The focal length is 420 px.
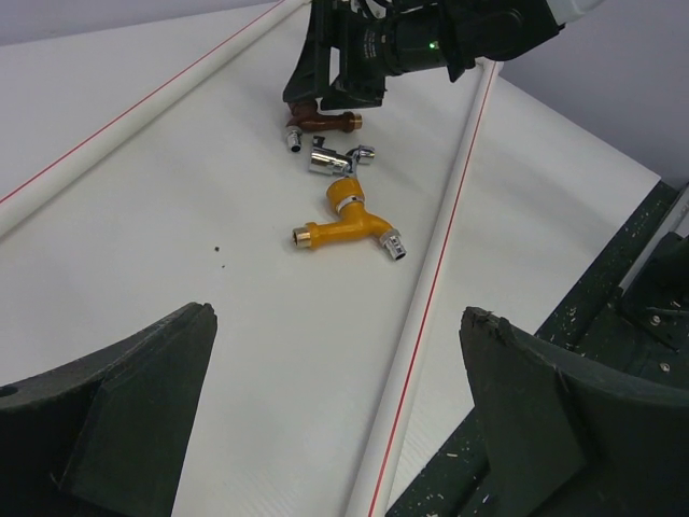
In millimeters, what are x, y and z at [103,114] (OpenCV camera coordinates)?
(-282, -171, 489)

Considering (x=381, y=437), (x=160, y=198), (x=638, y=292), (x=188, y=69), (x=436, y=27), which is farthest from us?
(x=188, y=69)

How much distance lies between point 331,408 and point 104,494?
269 millimetres

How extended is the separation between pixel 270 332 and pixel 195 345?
0.782 feet

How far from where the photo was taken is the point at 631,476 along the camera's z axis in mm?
64

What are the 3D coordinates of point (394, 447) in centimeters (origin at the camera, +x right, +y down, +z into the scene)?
(3.6, 13.5, 30.6)

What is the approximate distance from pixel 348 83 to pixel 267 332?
0.279 metres

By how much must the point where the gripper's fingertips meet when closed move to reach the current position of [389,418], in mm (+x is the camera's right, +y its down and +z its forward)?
(37, 102, 171)

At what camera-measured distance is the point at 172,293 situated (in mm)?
368

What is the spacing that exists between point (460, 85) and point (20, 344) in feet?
2.274

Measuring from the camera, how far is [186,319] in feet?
0.407

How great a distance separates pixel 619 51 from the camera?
678 mm

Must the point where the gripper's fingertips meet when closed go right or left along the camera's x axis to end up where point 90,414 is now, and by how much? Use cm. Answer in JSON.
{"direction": "left", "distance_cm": 4.3}

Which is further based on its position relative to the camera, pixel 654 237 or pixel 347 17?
pixel 654 237

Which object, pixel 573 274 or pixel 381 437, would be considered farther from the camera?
pixel 573 274

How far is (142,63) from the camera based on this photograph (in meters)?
0.567

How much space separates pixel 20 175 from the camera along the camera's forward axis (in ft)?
1.348

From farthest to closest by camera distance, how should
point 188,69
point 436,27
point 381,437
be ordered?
point 188,69, point 436,27, point 381,437

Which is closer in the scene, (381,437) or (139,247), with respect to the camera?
(381,437)

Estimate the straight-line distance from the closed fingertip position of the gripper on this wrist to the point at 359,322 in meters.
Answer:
0.244

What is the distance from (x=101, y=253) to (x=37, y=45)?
0.368 meters

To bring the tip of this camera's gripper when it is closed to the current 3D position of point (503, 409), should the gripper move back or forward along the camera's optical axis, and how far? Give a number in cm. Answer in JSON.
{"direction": "back", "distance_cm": 4.1}

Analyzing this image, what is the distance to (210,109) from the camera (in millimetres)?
535

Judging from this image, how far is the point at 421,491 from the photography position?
12.40 inches

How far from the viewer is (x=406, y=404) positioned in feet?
1.082

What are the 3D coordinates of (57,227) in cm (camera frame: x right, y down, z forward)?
(-26.3, -3.0, 38.2)

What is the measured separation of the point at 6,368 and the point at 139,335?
27.9 centimetres
